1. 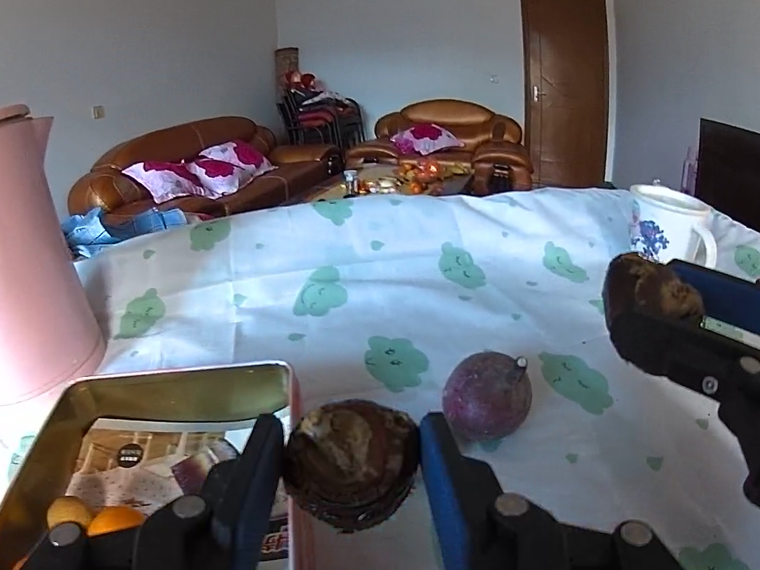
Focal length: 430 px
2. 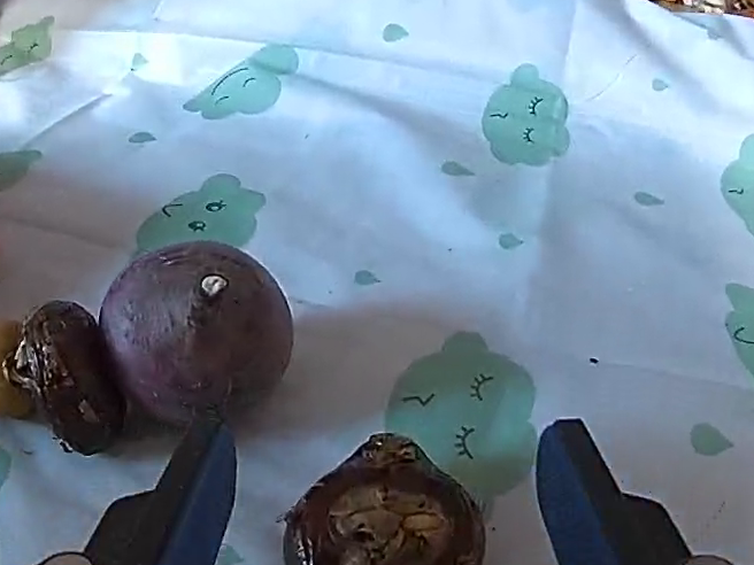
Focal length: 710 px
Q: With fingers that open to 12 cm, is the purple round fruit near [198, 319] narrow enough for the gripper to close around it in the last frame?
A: Yep
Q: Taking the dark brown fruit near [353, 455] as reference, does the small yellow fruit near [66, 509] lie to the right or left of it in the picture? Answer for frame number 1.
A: Left
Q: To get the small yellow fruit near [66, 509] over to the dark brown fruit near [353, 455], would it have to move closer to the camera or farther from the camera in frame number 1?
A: Closer
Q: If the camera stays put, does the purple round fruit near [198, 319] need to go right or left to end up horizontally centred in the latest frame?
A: Right
